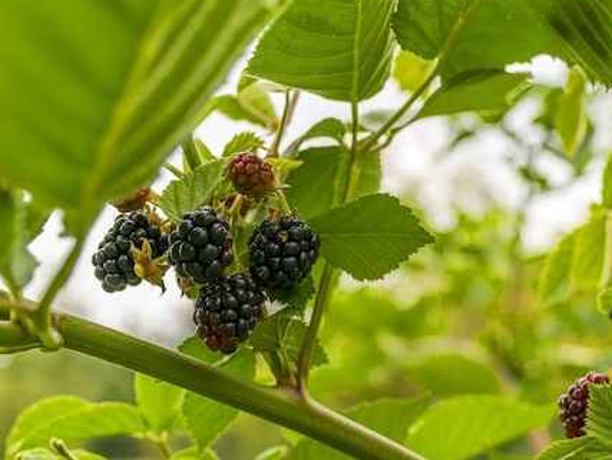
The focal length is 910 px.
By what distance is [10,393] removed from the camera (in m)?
9.78

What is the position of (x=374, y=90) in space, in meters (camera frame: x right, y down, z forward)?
(0.03, -0.06, 0.42)

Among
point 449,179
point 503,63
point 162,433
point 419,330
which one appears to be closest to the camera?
point 503,63

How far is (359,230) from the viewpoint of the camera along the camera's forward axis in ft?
1.25

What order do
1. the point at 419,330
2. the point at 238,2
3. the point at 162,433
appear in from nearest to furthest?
the point at 238,2 < the point at 162,433 < the point at 419,330

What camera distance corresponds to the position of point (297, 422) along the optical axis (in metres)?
0.36

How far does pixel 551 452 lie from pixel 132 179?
0.20 metres

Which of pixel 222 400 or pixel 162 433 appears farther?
pixel 162 433

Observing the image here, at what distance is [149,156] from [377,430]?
1.10ft

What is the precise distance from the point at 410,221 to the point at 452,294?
94 centimetres

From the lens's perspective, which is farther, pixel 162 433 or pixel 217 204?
pixel 162 433

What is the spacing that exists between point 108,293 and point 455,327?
127cm

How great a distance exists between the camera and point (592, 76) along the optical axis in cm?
41

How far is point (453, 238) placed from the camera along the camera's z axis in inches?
52.0

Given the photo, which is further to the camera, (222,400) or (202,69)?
(222,400)

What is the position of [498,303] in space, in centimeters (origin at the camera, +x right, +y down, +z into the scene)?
(26, 10, 124)

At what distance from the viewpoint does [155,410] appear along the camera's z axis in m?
0.53

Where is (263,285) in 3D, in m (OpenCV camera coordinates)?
(-0.02, 0.02, 0.36)

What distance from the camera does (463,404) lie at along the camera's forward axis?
0.65m

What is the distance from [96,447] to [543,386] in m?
7.52

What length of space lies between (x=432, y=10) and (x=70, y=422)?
297mm

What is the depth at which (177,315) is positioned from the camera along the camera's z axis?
4501mm

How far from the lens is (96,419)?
52cm
